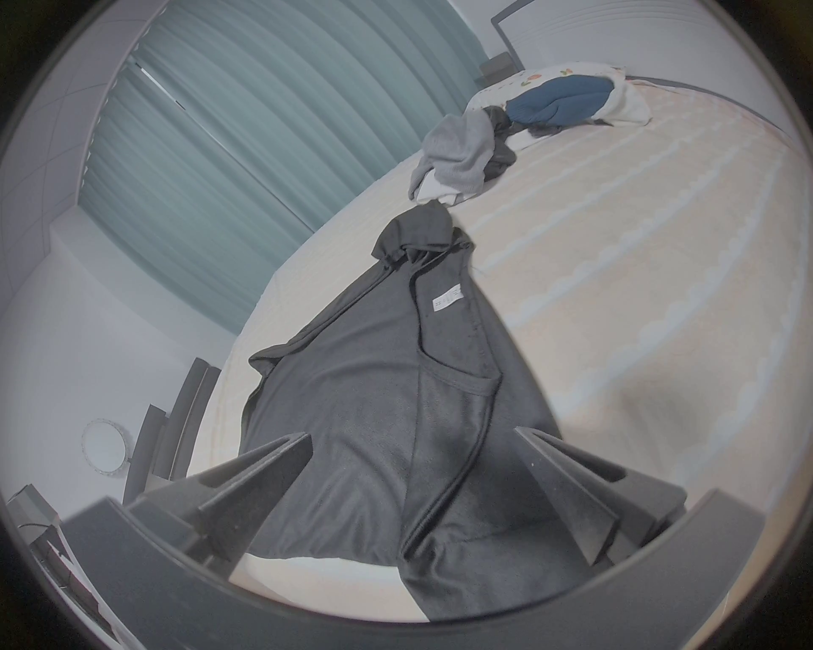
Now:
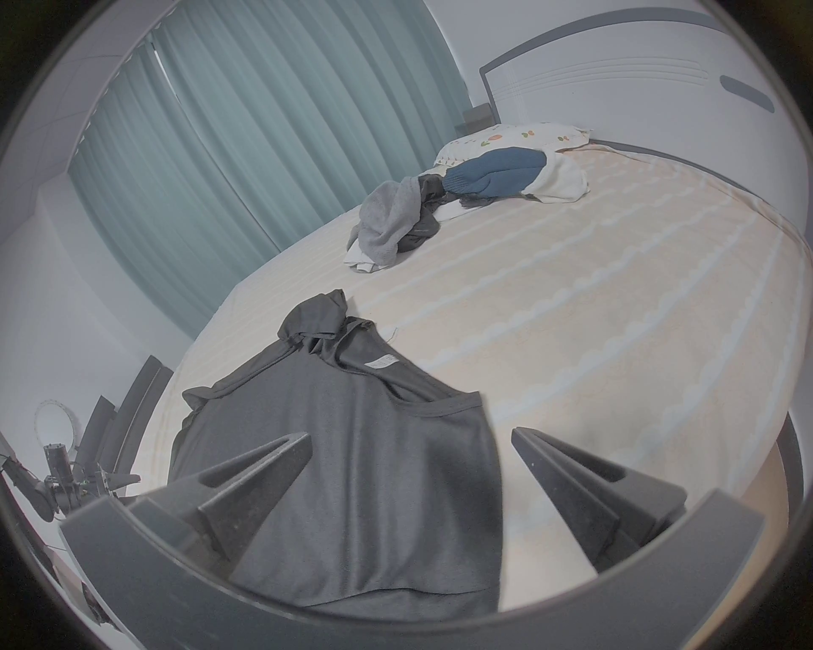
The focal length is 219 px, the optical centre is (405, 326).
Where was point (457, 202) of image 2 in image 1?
[526, 132]
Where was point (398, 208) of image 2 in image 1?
[476, 133]
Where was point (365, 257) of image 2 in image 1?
[446, 188]
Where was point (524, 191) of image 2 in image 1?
[593, 116]
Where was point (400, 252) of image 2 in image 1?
[486, 178]
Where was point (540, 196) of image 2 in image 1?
[611, 121]
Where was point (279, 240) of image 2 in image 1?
[311, 222]
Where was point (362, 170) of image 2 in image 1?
[388, 136]
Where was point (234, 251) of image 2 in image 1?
[267, 241]
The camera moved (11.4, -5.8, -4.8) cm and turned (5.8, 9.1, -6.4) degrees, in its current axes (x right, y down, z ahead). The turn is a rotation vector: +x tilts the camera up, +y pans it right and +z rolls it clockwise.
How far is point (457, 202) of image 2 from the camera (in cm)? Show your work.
Same point in image 1: (526, 132)
Lens distortion: too large to triangulate
Depth by eye ≈ 44.6 cm
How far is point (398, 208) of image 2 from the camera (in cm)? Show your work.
Same point in image 1: (476, 133)
Lens distortion: too large to triangulate
Depth by eye ≈ 37.8 cm
